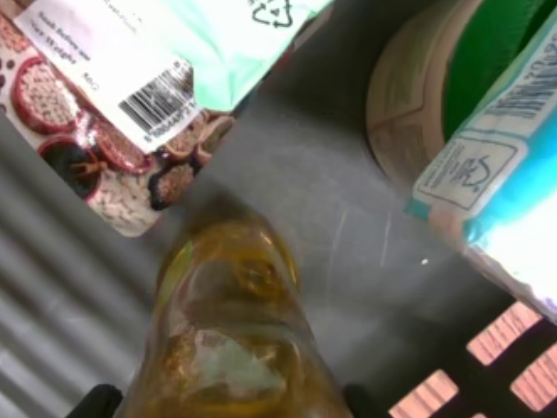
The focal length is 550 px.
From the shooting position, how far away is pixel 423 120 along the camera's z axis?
0.128m

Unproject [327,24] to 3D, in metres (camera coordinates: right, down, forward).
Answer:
(0.015, -0.058, 0.176)

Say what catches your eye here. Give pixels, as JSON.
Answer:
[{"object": "amber bottle", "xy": [226, 336]}]

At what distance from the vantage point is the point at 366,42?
178 millimetres

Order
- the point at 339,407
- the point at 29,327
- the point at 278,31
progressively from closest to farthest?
1. the point at 339,407
2. the point at 278,31
3. the point at 29,327

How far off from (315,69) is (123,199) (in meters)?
0.073

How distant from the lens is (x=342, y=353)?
0.641ft

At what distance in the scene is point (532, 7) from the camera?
0.328 feet

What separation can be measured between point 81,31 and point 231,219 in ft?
0.258

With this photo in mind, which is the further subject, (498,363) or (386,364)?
(386,364)

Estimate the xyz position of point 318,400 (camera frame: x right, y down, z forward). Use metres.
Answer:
(0.005, 0.025, 0.071)

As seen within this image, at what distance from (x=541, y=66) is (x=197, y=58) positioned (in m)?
0.074

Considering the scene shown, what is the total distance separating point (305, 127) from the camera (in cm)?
18.1

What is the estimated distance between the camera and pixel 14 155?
169mm

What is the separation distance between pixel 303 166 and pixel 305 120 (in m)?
0.015

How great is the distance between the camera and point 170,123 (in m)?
0.148

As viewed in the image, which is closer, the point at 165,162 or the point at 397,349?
the point at 165,162

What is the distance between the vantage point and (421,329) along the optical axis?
0.193 meters
